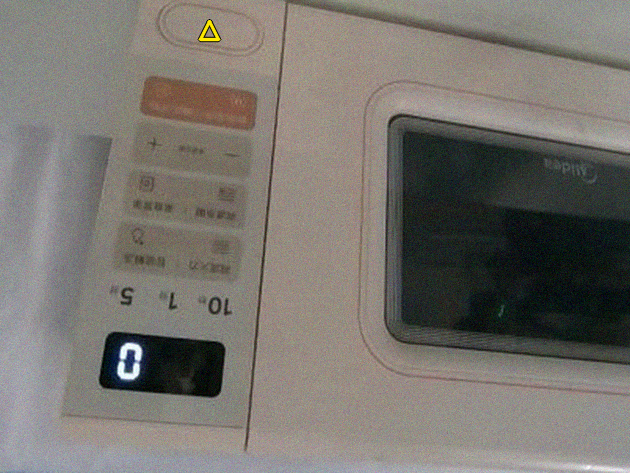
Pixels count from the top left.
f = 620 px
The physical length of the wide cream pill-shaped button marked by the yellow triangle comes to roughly 56 mm.
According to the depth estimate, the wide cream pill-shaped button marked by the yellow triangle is 336 mm from the camera.
